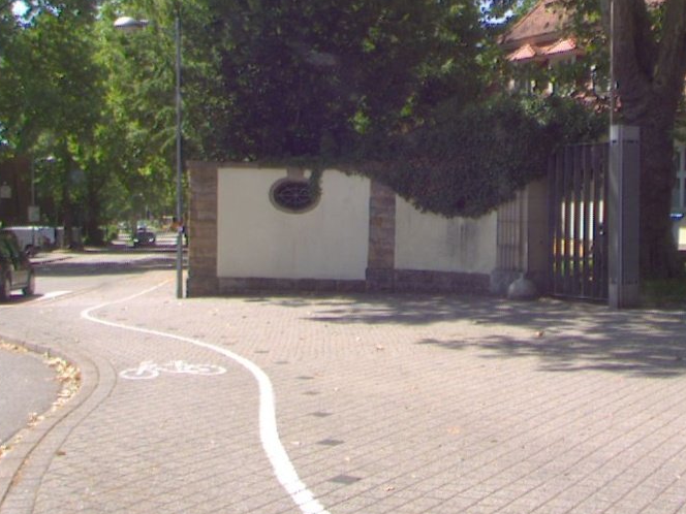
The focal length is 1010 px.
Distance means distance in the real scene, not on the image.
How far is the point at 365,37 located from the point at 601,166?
6.40 metres

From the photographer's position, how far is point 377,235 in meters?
21.4

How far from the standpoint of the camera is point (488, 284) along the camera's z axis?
19.7 metres

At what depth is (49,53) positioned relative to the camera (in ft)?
153

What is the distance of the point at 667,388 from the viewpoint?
9154 mm

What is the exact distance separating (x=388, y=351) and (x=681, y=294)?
873cm

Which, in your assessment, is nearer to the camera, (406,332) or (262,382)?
(262,382)

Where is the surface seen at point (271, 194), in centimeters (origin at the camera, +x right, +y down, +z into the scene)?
(-151, -130, 2202)

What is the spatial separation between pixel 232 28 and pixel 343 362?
42.2ft

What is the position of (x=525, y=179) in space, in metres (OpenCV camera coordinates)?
(3.41, -1.39, 18.67)

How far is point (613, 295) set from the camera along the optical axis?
17017 mm

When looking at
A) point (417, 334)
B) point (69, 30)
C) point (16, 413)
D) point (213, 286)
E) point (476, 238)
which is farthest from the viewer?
point (69, 30)

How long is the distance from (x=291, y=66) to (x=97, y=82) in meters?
24.3

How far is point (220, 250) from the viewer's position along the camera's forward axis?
2204 centimetres

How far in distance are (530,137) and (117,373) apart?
10270 millimetres

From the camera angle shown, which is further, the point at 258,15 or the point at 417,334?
the point at 258,15

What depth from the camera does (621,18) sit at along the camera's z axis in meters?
19.5

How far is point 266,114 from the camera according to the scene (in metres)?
23.6

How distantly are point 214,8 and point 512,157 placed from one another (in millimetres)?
8637

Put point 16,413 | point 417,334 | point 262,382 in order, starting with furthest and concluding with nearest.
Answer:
point 417,334, point 262,382, point 16,413

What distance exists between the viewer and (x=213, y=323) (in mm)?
15625

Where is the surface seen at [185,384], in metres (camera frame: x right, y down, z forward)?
(-1.44, 1.13, 9.59)

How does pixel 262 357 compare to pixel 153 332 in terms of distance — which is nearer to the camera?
pixel 262 357
